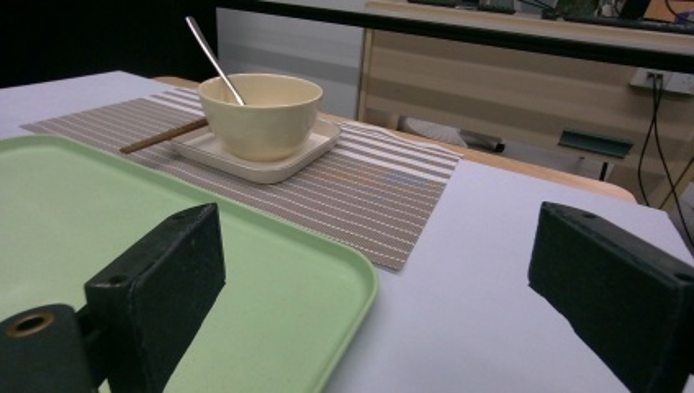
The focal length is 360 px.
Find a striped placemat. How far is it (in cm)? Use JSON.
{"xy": [362, 195], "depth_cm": 32.6}
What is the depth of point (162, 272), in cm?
6.7
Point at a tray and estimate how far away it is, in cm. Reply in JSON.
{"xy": [85, 200], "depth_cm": 27.7}
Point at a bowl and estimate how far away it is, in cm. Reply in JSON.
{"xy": [261, 128], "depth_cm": 31.9}
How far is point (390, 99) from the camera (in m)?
1.52
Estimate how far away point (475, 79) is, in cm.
133.2
